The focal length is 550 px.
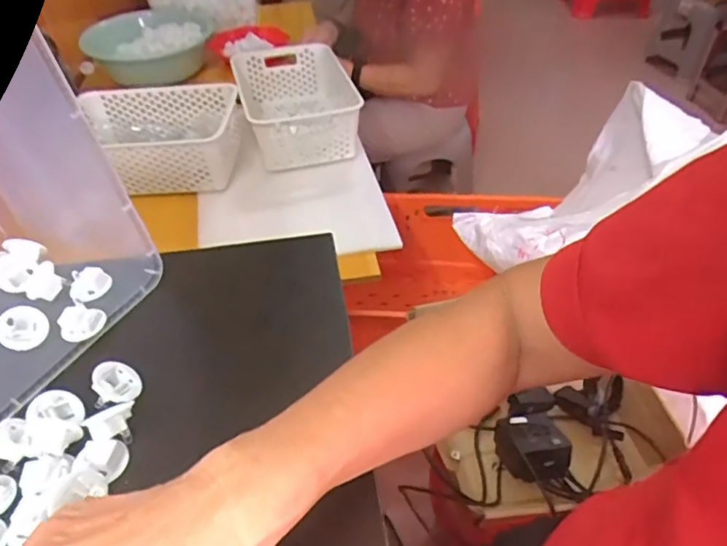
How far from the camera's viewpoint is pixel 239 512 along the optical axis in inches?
9.08

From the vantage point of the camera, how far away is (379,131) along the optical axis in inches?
57.95

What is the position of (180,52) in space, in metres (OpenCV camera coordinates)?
(-0.423, -0.509, 1.265)

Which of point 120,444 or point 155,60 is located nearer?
point 120,444

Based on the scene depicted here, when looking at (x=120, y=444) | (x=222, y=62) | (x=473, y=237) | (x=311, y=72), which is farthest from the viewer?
(x=222, y=62)

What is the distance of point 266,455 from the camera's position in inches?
9.86

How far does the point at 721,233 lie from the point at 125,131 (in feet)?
3.429

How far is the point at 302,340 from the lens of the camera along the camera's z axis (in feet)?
1.535

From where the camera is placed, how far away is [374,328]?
41.88 inches

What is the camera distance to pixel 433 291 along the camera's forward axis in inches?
58.87

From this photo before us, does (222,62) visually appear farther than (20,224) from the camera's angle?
Yes

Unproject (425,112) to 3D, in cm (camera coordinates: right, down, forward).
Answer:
(16.3, -41.8, 142.5)

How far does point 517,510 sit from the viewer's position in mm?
639

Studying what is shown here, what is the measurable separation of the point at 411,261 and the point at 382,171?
308 millimetres

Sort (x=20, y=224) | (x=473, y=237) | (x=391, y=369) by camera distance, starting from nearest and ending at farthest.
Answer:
(x=391, y=369) < (x=20, y=224) < (x=473, y=237)

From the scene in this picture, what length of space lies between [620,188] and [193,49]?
1020 mm

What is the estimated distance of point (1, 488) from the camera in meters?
0.333

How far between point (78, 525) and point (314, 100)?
3.490 feet

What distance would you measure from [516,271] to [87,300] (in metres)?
0.341

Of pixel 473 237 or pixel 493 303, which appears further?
pixel 473 237

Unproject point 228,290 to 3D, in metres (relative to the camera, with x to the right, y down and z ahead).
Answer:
(-0.118, 0.016, 0.481)

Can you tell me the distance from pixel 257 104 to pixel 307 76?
0.421 ft

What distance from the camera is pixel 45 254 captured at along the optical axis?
1.592 ft
